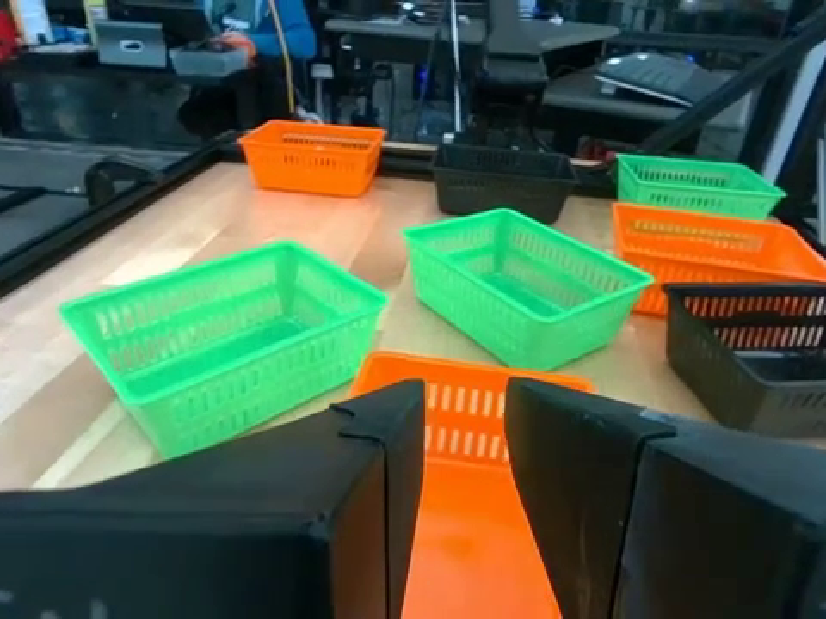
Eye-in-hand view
how far do the fingers have to go forward to get to the orange basket located at x=462, y=413
Give it in metres.

Roughly 0.165 m.

What's the vertical misalignment between the gripper heading and the orange basket located at x=462, y=413, seen in the wrist cam, in metres?

0.096 m down in the tool frame.

